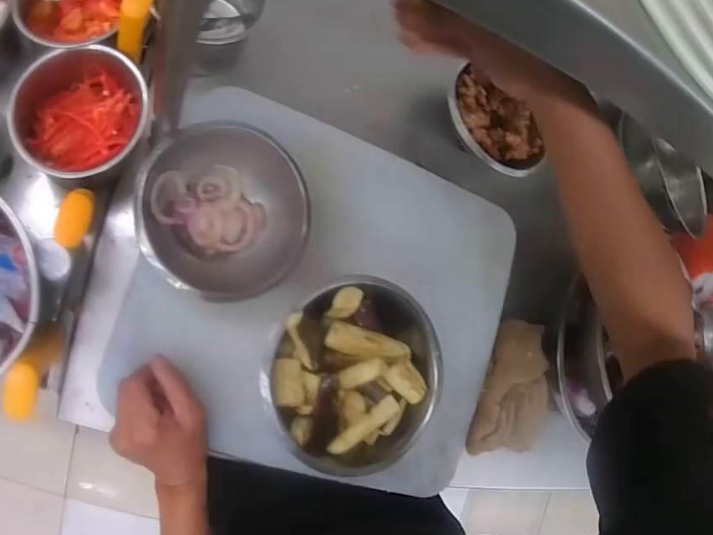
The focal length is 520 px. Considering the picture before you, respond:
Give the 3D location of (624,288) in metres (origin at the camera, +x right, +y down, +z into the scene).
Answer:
(0.192, 0.015, 0.331)

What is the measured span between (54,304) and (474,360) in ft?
1.49

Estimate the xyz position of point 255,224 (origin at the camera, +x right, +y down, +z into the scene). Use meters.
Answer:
(-0.095, -0.040, 0.476)

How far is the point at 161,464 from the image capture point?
0.40 meters

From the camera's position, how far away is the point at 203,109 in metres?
0.48

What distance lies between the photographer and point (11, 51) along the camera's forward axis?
1.346 feet

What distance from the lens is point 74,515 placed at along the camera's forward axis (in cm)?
108.1

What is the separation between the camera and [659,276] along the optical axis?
32.3 centimetres

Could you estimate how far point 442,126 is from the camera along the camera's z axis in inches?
24.34

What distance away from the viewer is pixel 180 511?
39.3 centimetres

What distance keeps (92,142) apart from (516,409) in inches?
20.32

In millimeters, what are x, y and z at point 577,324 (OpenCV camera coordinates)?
(261, 67, 561)

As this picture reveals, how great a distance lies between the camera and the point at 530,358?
566 mm

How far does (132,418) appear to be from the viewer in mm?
376
